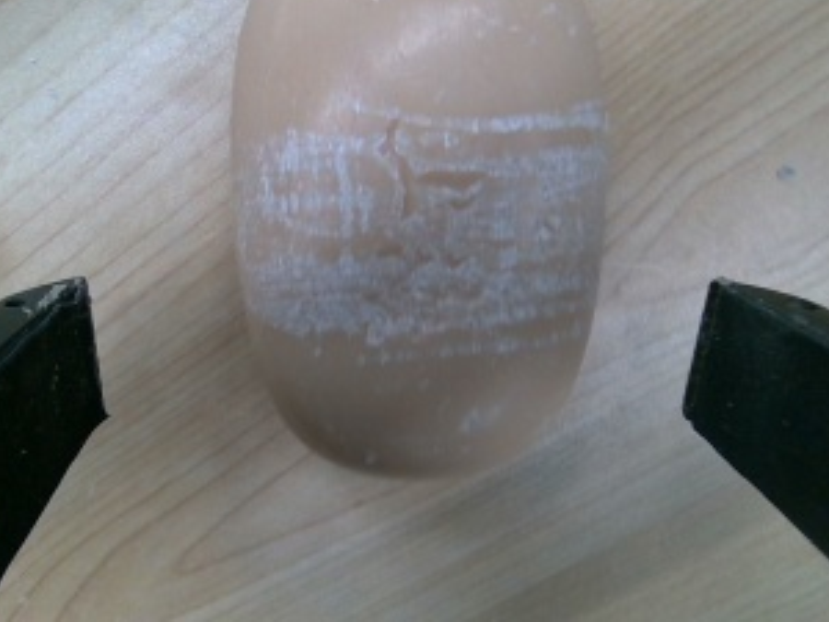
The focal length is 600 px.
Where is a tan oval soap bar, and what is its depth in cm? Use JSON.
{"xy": [421, 117], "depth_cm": 7.9}
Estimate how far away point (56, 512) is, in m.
0.131
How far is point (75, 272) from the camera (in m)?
0.115
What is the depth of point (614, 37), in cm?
10.0
